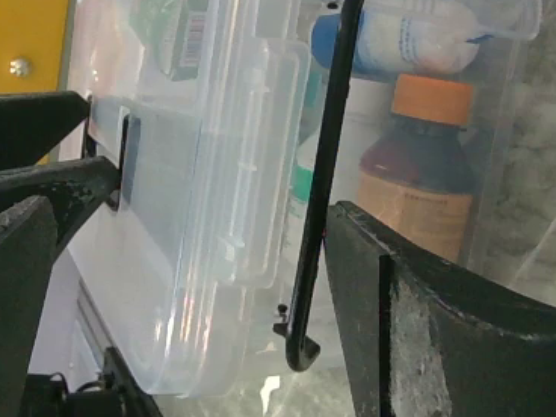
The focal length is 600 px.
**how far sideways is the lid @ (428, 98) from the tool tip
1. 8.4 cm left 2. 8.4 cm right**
2

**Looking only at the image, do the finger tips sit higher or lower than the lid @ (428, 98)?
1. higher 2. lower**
2

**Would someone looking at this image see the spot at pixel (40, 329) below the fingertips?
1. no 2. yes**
2

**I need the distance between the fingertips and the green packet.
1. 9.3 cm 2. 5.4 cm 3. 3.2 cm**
1

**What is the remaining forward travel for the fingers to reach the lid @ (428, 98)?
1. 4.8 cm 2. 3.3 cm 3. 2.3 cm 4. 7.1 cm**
4

